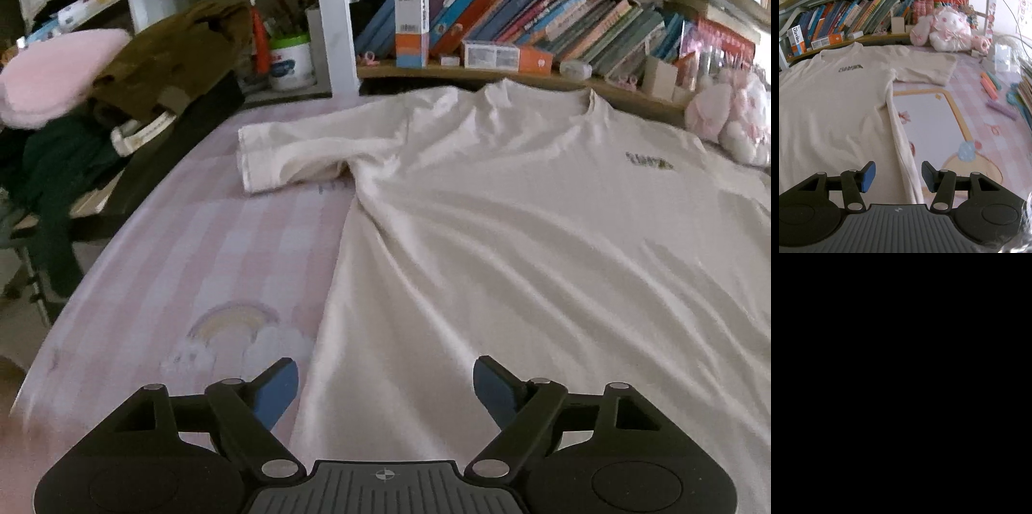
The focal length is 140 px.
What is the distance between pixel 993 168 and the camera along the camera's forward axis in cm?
18.2

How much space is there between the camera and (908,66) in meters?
0.373

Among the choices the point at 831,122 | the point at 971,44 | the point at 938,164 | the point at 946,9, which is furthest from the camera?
the point at 971,44

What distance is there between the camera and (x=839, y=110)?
0.863 feet

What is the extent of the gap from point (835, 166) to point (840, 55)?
440 millimetres

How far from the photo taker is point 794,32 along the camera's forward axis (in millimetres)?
379

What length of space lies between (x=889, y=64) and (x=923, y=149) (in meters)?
0.282

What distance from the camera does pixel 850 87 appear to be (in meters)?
0.313

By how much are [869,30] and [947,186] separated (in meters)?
0.648

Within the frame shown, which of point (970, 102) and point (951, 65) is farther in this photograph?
point (951, 65)

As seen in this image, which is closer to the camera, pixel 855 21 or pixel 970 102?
pixel 970 102

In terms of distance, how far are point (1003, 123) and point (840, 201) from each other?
1.011 ft

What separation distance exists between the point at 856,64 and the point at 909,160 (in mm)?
345

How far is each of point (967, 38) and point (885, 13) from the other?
0.339 m

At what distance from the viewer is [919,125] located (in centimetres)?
23.8

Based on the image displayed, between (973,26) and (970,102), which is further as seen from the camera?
(973,26)

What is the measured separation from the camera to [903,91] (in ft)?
0.983

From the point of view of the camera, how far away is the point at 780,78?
40.3 cm

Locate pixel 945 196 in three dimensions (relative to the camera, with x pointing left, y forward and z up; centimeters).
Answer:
(-2.0, 6.4, -3.4)

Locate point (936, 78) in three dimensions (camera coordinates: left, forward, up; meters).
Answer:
(-0.073, 0.323, 0.112)

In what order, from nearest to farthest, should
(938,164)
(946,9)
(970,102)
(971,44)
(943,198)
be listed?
(943,198) < (938,164) < (970,102) < (946,9) < (971,44)

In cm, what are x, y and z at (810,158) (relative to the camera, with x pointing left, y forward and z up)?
(15.1, 19.1, -5.1)

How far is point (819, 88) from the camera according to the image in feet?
1.057
